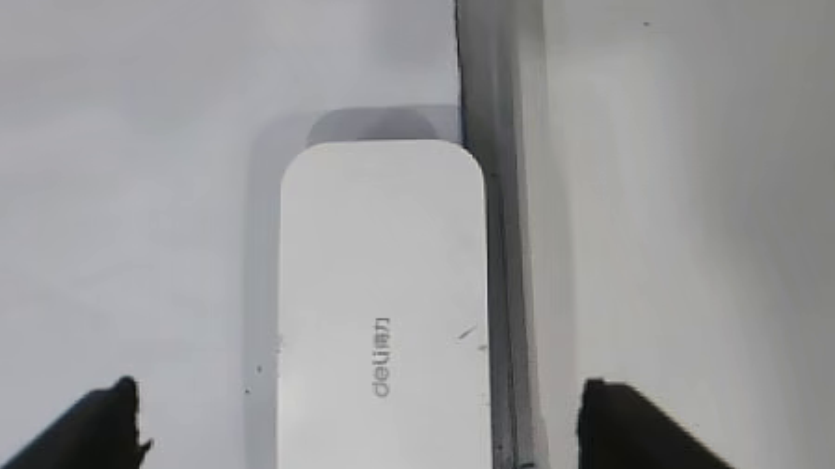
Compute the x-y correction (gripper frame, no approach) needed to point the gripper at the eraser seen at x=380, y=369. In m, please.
right 0.010 metres, then down 0.066 metres
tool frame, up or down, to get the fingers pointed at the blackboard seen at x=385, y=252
down
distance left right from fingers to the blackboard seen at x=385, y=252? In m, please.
right 0.013 metres
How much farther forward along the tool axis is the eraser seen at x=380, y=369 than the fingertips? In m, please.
approximately 0.126 metres
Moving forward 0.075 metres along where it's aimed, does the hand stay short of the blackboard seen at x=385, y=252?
yes
